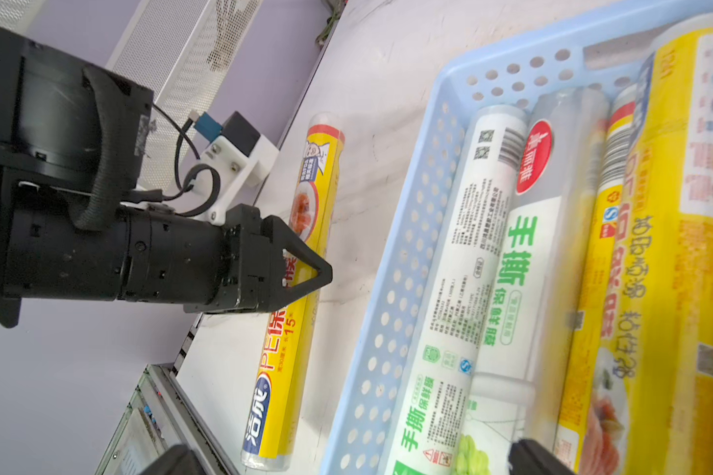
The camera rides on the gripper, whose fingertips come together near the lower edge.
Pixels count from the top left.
Query: How far off are the gripper fingertips from the light-blue basket @ (566, 55)? (Unit: cm)
Result: 25.7cm.
